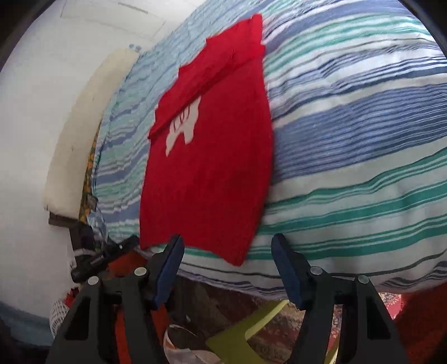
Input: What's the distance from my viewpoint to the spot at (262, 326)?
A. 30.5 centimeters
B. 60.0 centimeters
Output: A
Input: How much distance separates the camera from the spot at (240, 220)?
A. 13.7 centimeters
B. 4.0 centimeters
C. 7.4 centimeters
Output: A
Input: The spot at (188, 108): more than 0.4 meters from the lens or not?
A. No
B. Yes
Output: A
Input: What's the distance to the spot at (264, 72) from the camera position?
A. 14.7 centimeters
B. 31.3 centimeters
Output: A
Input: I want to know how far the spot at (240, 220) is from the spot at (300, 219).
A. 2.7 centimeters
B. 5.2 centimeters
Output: B
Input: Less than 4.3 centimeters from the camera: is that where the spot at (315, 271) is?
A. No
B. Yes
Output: A
